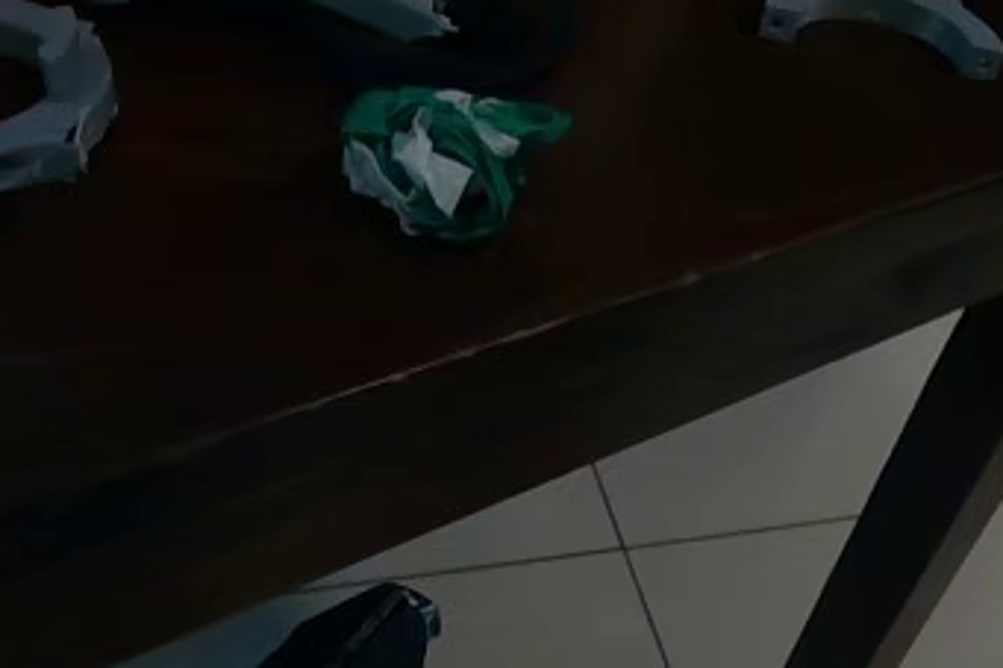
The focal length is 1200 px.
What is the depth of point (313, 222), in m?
0.252
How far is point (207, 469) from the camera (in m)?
0.213
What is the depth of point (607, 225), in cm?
27.2
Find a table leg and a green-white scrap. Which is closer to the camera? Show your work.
Table leg: at (880, 578), depth ≈ 59.1 cm
Green-white scrap: at (445, 151), depth ≈ 24.3 cm
Depths: 24.3 < 59.1
Closer to the camera: green-white scrap
